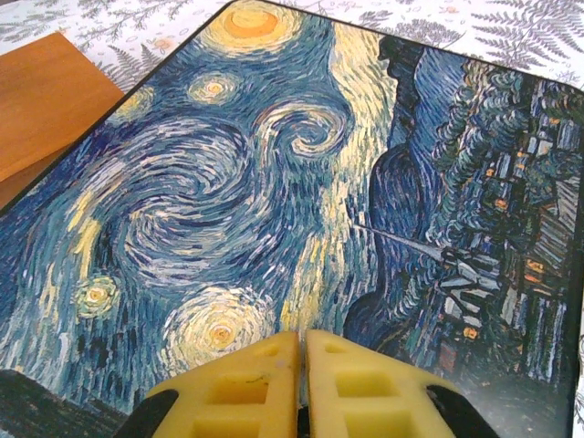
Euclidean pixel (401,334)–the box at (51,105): 10.4in
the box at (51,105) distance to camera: 9.4in
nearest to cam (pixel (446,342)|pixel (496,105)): Pixel (446,342)
